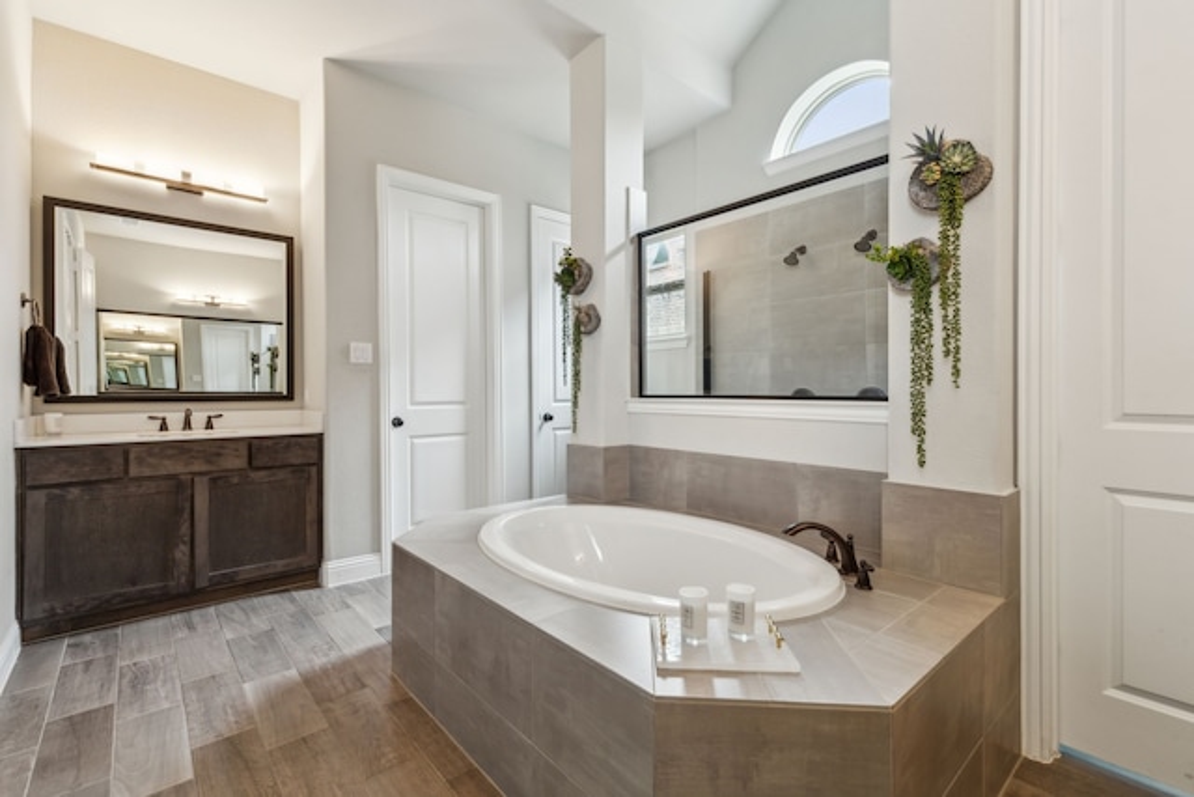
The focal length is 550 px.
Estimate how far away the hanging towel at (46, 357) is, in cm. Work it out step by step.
Opposite edges: (37, 324), (48, 398)
Real size ≈ 31.6 cm
Apparent size = sqrt((48 - 37)^2 + (398 - 324)^2) = 75 px
Depth = focal length * real size / apparent size = 550 * 31.6 / 75 = 231.7 cm
